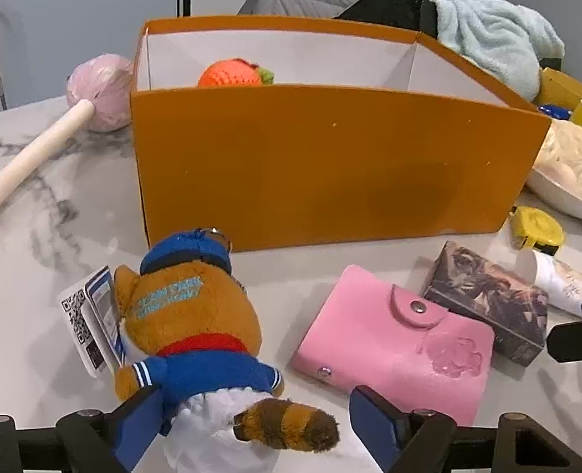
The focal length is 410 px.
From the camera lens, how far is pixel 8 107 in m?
1.473

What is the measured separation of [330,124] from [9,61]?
1792 mm

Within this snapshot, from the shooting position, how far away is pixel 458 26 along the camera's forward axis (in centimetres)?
69.5

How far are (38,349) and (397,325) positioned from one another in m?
0.206

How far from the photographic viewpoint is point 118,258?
26.2 centimetres

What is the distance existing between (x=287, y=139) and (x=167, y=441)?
0.166 meters

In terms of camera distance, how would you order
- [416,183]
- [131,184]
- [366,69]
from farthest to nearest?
[366,69]
[131,184]
[416,183]

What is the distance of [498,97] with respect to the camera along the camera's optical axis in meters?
0.318

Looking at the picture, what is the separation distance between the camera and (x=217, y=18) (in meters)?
0.356

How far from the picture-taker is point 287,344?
0.744 feet

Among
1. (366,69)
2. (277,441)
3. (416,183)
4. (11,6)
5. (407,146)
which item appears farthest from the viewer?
(11,6)

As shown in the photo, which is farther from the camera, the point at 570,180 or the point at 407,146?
the point at 570,180

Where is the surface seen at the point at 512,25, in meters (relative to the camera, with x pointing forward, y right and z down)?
(0.661, 0.443, -0.435)

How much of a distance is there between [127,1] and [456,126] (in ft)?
5.601

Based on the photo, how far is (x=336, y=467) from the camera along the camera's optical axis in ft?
0.574

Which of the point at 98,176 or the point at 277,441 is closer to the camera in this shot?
the point at 277,441

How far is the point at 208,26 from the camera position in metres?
0.358

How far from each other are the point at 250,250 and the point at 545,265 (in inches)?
8.61

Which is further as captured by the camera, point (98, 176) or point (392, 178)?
point (98, 176)

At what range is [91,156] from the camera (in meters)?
0.359

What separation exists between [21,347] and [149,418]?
0.464ft

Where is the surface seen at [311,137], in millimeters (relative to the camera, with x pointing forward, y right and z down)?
(231, 12, -57)

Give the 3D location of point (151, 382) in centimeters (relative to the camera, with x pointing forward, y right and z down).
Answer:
(14.3, -5.3, 5.5)
